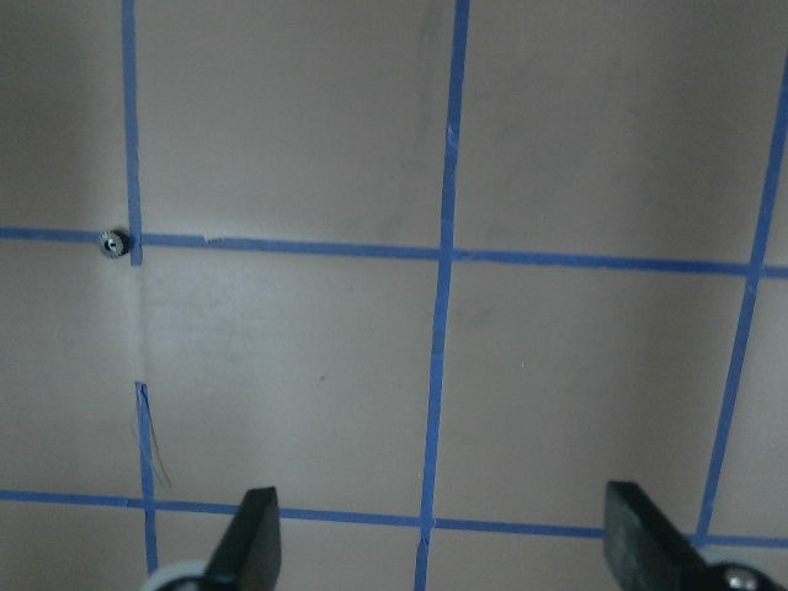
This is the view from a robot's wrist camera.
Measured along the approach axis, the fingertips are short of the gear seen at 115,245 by 30.2 cm.
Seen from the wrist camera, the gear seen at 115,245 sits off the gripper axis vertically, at 6.4 cm up.
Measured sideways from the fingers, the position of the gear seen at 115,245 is 23.6 cm left.
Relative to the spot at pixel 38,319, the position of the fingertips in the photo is lower.
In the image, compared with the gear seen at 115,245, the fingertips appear lower.
